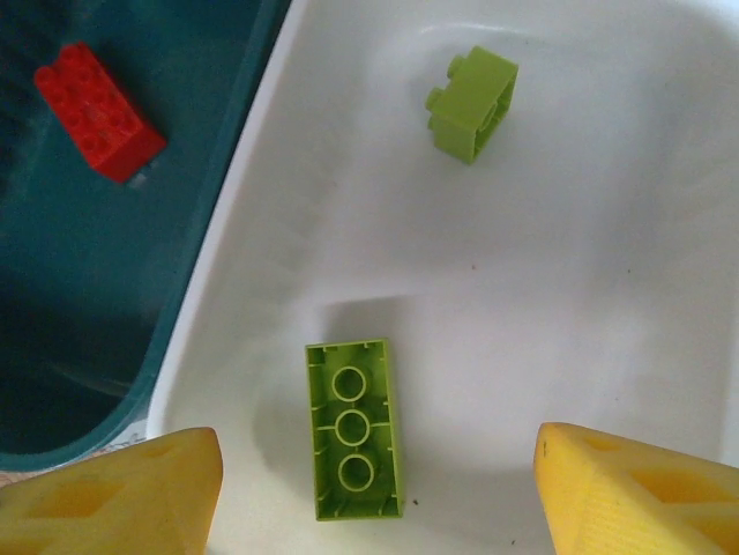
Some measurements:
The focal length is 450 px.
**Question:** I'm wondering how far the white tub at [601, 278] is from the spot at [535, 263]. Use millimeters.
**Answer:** 26 mm

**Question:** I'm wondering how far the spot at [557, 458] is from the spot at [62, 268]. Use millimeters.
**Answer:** 238 mm

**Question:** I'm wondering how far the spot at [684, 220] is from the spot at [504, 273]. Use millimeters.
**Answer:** 71 mm

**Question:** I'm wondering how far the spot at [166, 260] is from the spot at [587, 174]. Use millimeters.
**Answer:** 194 mm

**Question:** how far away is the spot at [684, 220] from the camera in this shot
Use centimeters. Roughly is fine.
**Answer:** 17 cm

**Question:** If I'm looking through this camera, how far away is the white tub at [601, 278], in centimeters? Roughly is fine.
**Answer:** 18 cm

